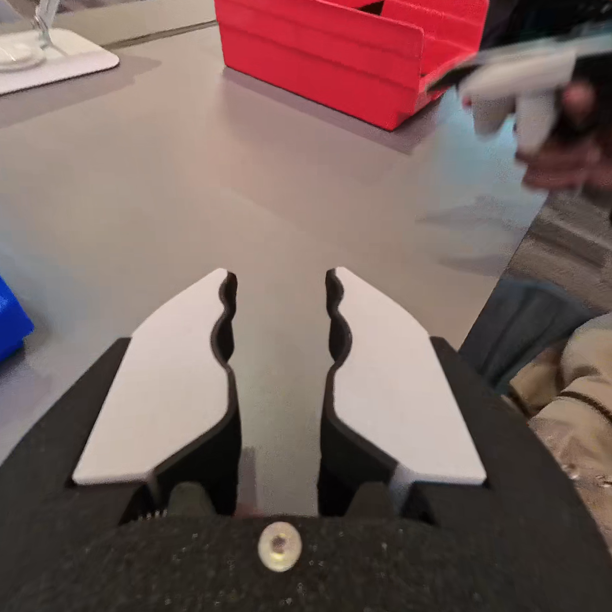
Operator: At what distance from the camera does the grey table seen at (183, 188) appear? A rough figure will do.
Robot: Its depth is about 31 cm.
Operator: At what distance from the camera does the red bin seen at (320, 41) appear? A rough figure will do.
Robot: Its depth is about 39 cm.
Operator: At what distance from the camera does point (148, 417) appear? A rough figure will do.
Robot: Its depth is about 7 cm.
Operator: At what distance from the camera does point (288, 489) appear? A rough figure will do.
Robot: Its depth is about 18 cm.
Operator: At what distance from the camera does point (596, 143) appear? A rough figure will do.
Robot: Its depth is about 27 cm.
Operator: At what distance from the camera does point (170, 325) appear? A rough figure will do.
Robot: Its depth is about 9 cm.
